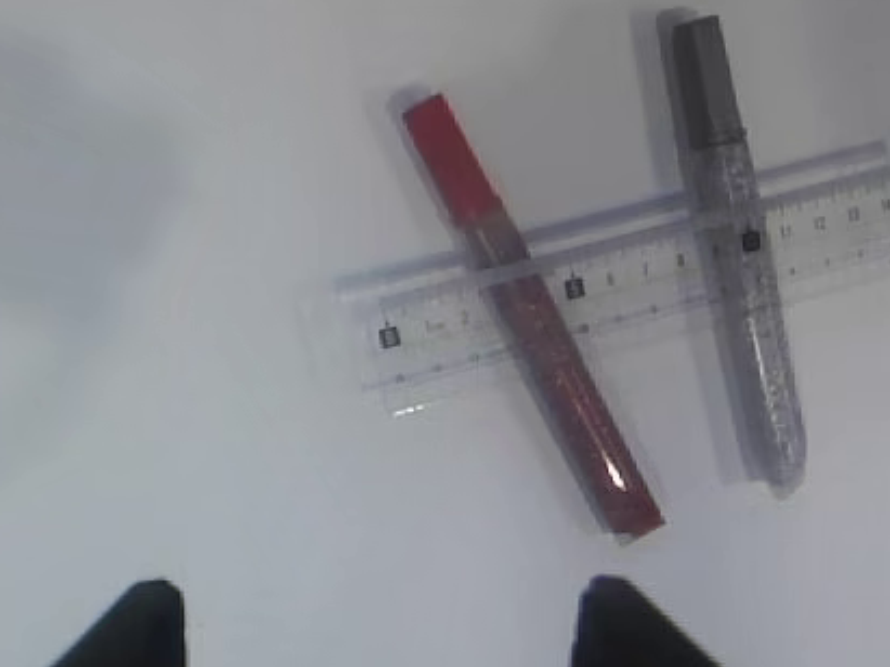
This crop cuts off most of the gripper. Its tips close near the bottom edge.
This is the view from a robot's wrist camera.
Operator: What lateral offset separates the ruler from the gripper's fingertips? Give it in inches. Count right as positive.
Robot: 5.0
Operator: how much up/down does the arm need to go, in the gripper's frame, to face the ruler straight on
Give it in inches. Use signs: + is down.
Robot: -0.3
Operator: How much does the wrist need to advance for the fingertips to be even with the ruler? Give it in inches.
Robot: 7.3
